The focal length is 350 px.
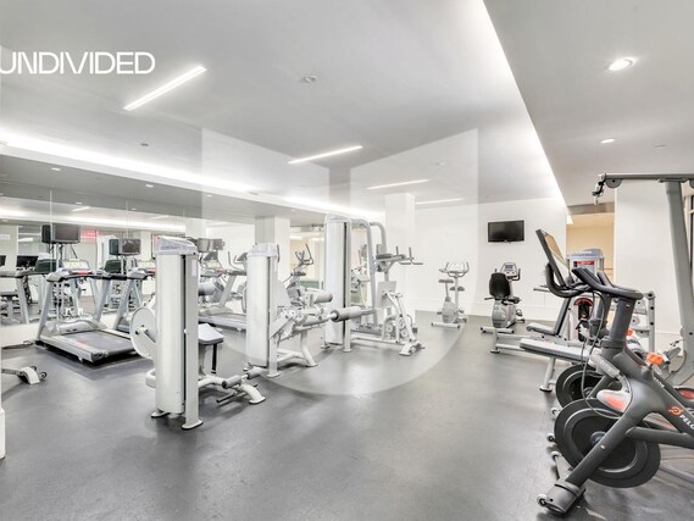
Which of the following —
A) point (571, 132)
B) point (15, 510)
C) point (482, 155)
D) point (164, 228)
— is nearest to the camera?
point (15, 510)

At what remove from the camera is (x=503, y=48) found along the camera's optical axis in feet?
7.21

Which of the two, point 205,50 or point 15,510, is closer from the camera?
point 15,510

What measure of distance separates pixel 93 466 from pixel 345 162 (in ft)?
14.9

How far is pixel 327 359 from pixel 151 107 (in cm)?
341

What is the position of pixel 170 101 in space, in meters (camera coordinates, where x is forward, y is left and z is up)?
(3.26, 1.66, 1.49)

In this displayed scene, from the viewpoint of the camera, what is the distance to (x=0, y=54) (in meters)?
2.39

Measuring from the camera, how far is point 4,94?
10.2 feet

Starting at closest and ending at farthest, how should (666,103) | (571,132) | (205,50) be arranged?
(205,50) < (666,103) < (571,132)

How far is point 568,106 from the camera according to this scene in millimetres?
2989

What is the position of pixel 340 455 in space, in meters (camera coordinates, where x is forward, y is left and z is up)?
(2.24, 0.04, -1.24)

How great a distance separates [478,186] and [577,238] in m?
8.58

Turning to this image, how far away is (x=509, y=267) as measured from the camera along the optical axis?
6.38 m

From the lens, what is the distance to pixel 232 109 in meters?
3.43

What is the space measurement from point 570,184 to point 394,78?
4419mm

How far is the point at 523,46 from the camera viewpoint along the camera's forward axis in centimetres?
216

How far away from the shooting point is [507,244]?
8611mm

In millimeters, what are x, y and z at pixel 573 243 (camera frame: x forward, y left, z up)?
(13154, -8383, 635)

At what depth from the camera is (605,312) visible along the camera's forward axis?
2.20 m

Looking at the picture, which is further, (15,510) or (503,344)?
(503,344)

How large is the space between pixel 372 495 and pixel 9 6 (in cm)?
339

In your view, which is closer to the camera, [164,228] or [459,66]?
[459,66]

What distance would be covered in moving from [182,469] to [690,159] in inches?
246
